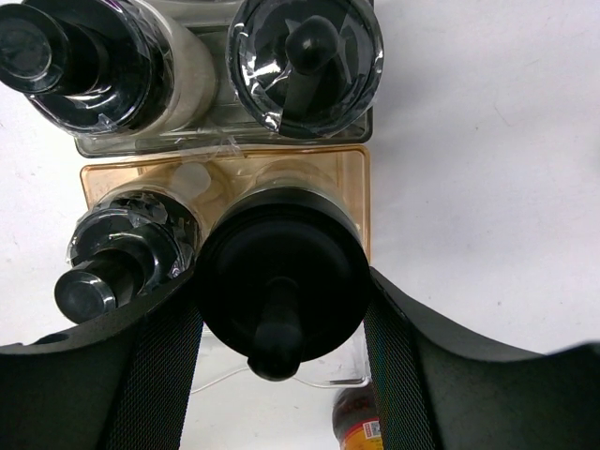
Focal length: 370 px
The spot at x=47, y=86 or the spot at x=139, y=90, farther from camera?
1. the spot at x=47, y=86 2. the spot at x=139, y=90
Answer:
2
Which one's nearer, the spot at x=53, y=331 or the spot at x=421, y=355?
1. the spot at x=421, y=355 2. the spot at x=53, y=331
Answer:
1
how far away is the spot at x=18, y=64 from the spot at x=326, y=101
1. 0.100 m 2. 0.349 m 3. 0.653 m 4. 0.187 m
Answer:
1
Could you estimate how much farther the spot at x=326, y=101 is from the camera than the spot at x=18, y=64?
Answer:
0.033 m
